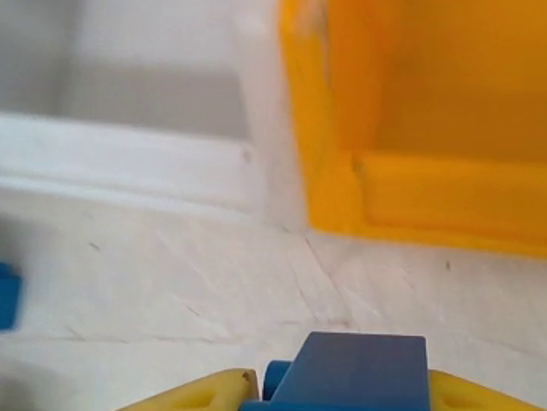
Between the spot at pixel column 310, row 163 and the spot at pixel column 465, row 350, what's closest to the camera? Return JSON.
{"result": "spot at pixel column 310, row 163"}

Between the spot at pixel column 65, row 39 and the spot at pixel column 55, row 183, what's closest to the camera? Return JSON.
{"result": "spot at pixel column 55, row 183"}

Between the spot at pixel column 391, row 376 and the spot at pixel column 253, row 0, what's closest to the camera? Return JSON.
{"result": "spot at pixel column 391, row 376"}

dist the spot at pixel column 391, row 376 to the spot at pixel column 362, row 227 in millimetres? Return JSON.
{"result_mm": 78}

